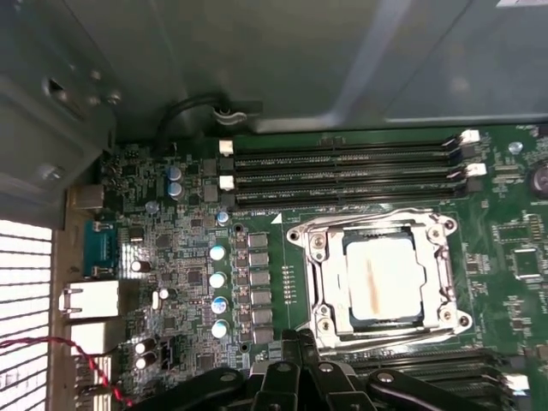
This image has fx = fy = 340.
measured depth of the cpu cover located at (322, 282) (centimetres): 19
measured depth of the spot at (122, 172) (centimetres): 20
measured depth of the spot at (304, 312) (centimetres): 19
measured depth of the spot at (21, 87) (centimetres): 10
